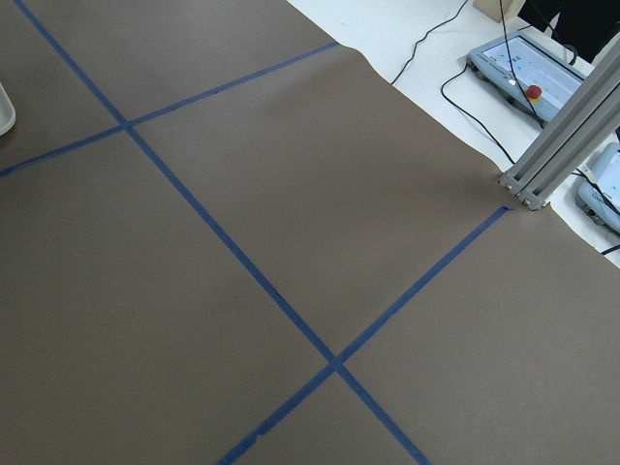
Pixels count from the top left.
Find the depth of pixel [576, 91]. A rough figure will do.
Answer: 51 cm.
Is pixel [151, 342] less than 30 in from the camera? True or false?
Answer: True.
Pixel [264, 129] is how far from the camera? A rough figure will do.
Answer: 63 cm.
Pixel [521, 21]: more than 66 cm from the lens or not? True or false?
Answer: True.
